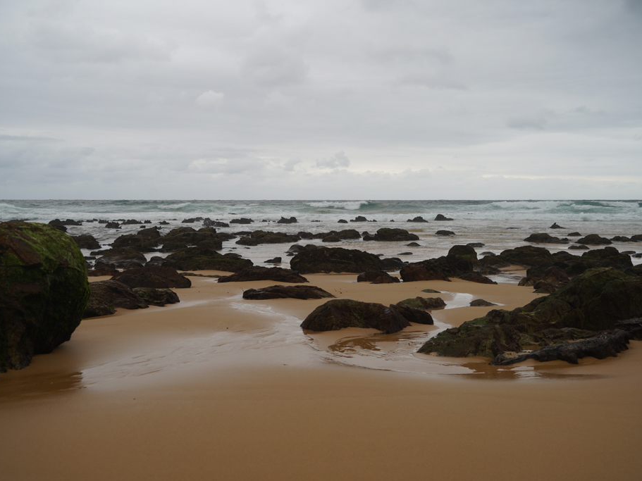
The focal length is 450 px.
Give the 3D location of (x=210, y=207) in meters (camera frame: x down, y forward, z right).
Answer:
(-5.13, 69.37, -17.19)

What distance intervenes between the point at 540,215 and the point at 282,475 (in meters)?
62.1

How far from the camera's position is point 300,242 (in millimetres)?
25886

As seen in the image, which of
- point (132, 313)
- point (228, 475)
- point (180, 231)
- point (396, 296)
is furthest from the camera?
point (180, 231)

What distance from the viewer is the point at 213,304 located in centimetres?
728

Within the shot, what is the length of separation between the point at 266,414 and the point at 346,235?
26.0m

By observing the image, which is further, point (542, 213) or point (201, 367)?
point (542, 213)

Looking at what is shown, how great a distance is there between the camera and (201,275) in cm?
1283

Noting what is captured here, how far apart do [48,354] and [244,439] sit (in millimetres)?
2598

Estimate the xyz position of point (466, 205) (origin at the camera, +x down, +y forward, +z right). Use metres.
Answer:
(-6.03, 76.79, 24.90)

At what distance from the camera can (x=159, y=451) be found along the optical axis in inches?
88.0

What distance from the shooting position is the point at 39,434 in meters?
2.44

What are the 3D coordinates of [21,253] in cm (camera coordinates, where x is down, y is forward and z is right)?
(10, 366, -246)

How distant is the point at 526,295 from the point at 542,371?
20.5ft

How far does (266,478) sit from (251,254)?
18.2 metres

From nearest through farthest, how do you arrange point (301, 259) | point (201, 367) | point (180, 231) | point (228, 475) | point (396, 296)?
point (228, 475)
point (201, 367)
point (396, 296)
point (301, 259)
point (180, 231)

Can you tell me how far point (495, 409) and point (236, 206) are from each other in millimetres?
72443

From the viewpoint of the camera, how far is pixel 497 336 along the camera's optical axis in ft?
13.3

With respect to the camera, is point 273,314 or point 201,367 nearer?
point 201,367

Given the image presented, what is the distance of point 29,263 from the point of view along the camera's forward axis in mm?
3656

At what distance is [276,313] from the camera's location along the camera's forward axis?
665cm

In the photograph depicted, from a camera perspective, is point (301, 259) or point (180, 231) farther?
point (180, 231)

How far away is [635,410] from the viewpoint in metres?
2.51
